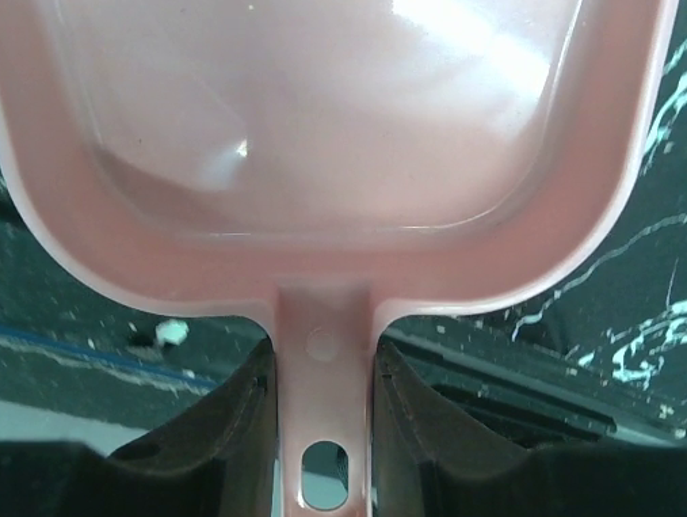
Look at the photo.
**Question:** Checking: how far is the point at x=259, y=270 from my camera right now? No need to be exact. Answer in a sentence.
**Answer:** From the viewpoint of this photo, the point at x=259, y=270 is 136 millimeters away.

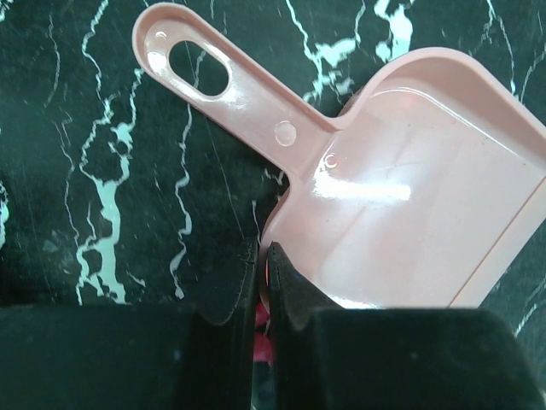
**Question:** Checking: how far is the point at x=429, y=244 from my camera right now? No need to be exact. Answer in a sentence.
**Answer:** From the viewpoint of this photo, the point at x=429, y=244 is 173 millimeters away.

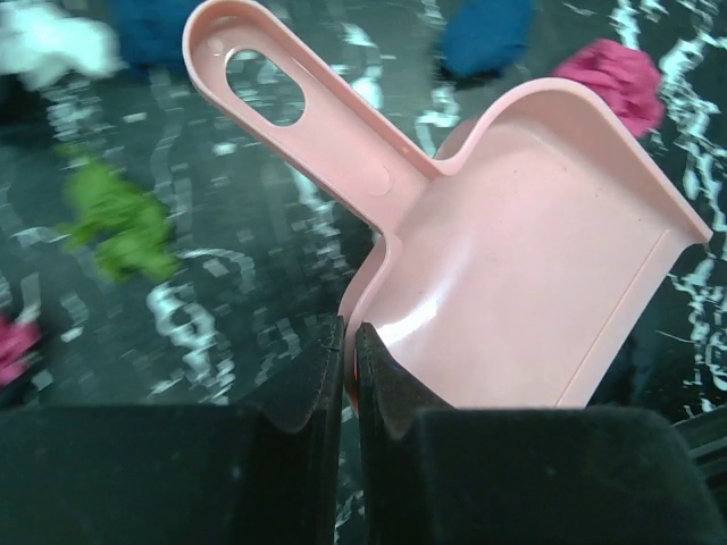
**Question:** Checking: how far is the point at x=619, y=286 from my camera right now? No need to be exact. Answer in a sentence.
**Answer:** From the viewpoint of this photo, the point at x=619, y=286 is 186 millimeters away.

